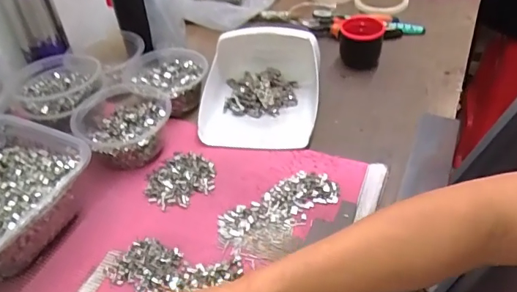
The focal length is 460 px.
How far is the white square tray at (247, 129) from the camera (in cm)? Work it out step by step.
Edge pixels: (202, 92), (319, 92)
Actual size ~ 15.7 cm
Size in pixels = 319 - 202 = 117 px
Depth = focal length * actual size / size in pixels = 460 * 15.7 / 117 = 61.7 cm
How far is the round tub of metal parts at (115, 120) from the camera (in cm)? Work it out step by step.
Edge pixels: (70, 120), (168, 120)
Actual size ~ 12.3 cm
Size in pixels = 168 - 70 = 98 px
Depth = focal length * actual size / size in pixels = 460 * 12.3 / 98 = 57.7 cm
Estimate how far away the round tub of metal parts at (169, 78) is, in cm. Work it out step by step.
Edge pixels: (128, 77), (206, 77)
Actual size ~ 11.0 cm
Size in pixels = 206 - 128 = 78 px
Depth = focal length * actual size / size in pixels = 460 * 11.0 / 78 = 64.9 cm
